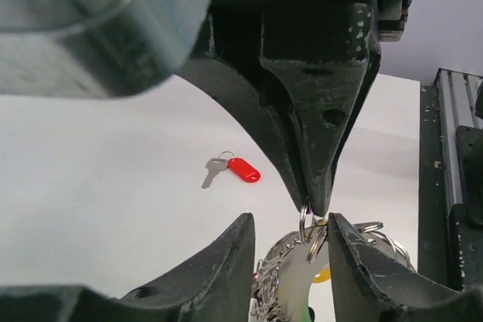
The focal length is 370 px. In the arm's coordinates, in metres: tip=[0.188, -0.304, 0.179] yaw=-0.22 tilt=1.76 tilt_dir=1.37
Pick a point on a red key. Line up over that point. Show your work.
Red key: at (244, 169)
Going straight down, the gripper lands at: (290, 221)
Offset right in the image ≈ -0.048 m
Offset up in the image ≈ 0.235 m
Image right, in the arm's axes = (cos(yaw), sin(yaw)) = (cos(-0.22), sin(-0.22)) = (0.976, -0.218)
Image up, in the arm's axes = (-sin(yaw), cos(yaw)) = (0.218, 0.976)
Move = offset right × image right + offset up × image up = -0.048 × (0.976, -0.218) + 0.235 × (0.218, 0.976) = (0.004, 0.240) m
New position = tip + move = (0.188, -0.304) + (0.004, 0.240) = (0.192, -0.064) m
Length of the move = √(0.004² + 0.240²) = 0.240 m
Lined up to begin with (within 0.02 m)? 0.240 ≥ 0.02, so no
